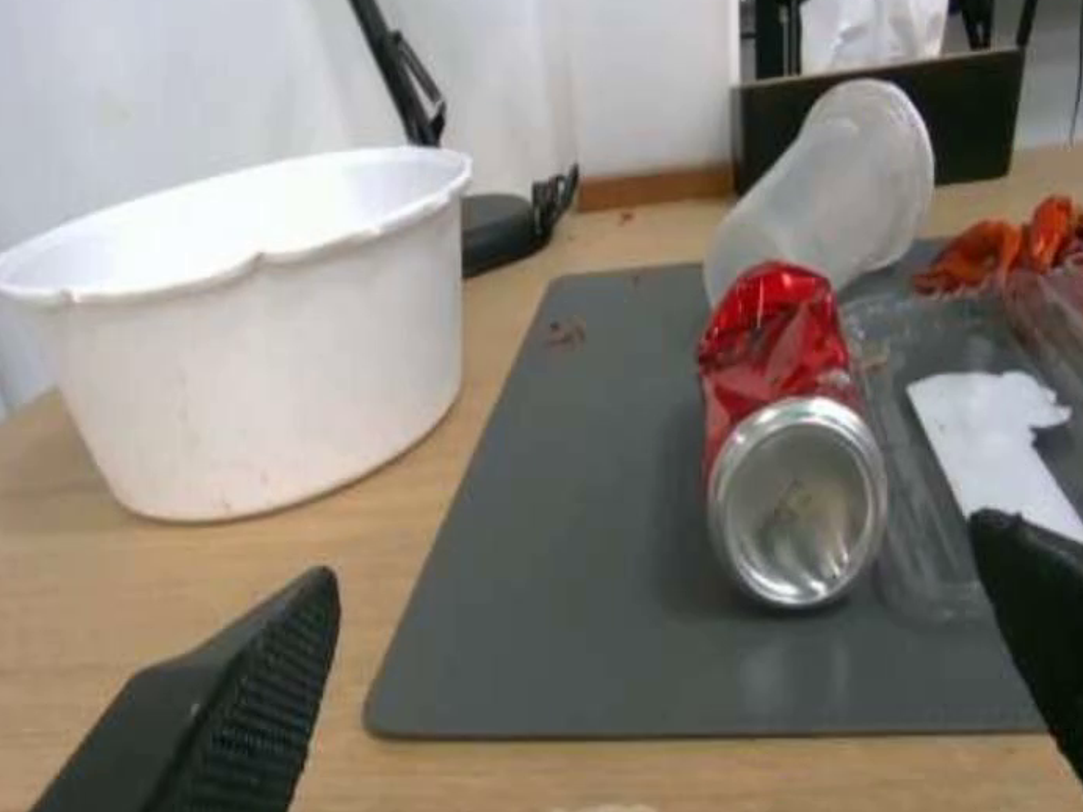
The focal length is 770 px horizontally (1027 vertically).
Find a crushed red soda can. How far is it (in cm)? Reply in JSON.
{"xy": [792, 444], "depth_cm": 23.0}
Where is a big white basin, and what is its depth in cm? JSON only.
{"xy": [249, 317], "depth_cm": 30.8}
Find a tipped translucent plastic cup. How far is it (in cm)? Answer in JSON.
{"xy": [829, 184], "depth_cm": 43.6}
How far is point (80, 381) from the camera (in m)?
0.327
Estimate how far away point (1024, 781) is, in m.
0.190
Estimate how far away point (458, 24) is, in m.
0.760
